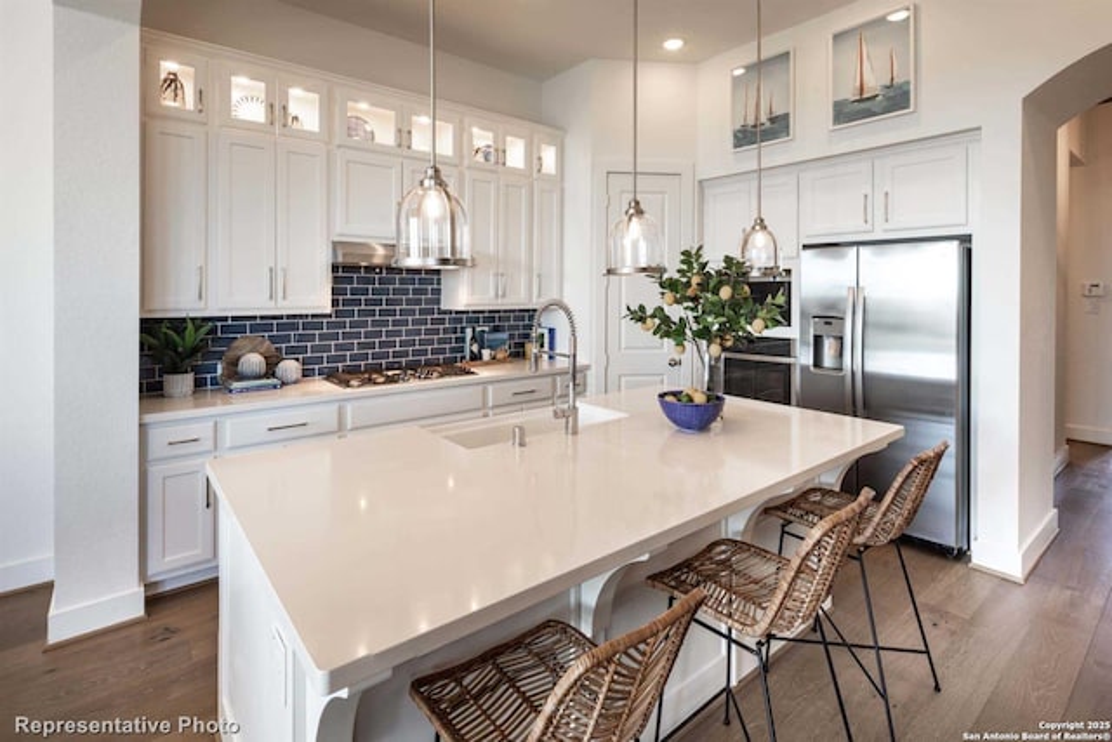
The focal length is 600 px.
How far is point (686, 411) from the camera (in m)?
2.264
